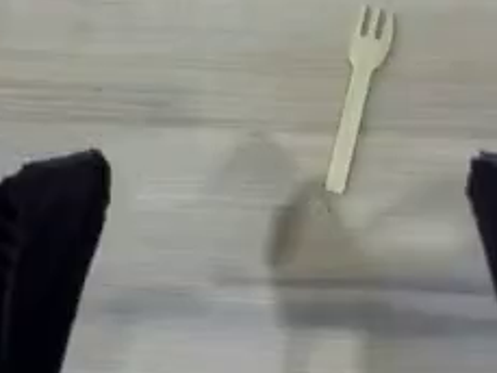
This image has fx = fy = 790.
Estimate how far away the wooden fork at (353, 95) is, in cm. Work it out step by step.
Actual span ≈ 11.0 cm
Edges: (324, 188), (380, 10)
Span in pixels = sqrt((380 - 324)^2 + (188 - 10)^2) = 187 px
Depth = focal length * actual span / span in pixels = 790 * 11.0 / 187 = 46.5 cm
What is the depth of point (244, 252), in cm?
46.0
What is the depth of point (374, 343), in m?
0.447
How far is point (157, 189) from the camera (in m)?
0.468
